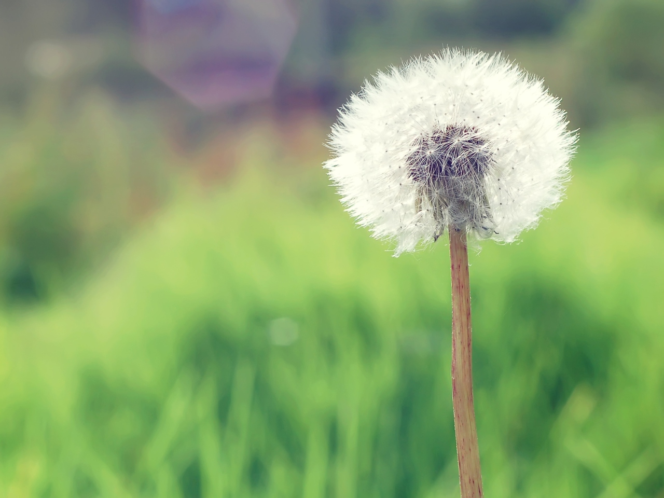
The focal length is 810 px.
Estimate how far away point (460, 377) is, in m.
0.126
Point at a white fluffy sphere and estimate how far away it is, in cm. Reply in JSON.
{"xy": [450, 151], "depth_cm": 14.0}
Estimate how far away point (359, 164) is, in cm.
14.9
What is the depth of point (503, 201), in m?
0.142
